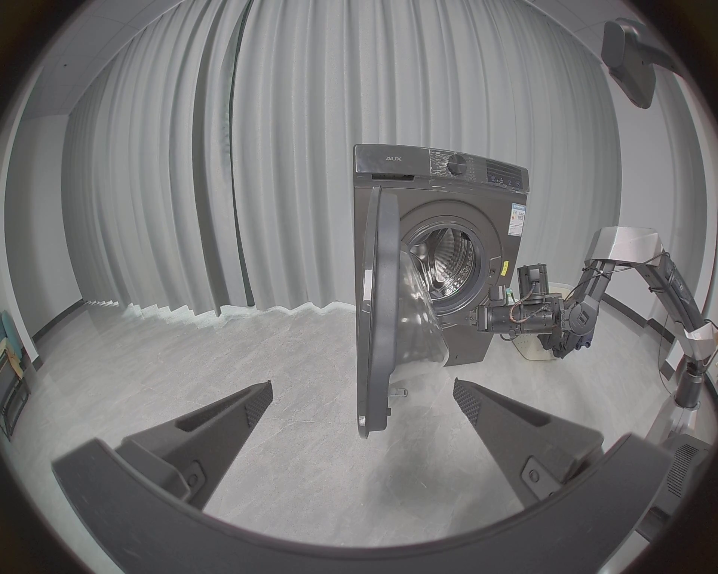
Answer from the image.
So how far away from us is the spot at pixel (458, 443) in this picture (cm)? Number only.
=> 48.2
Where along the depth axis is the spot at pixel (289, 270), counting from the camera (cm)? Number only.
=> 118.4
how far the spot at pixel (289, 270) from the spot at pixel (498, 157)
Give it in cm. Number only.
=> 154.3
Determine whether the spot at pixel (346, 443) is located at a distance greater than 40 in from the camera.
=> no
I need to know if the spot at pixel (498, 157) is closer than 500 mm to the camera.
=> no
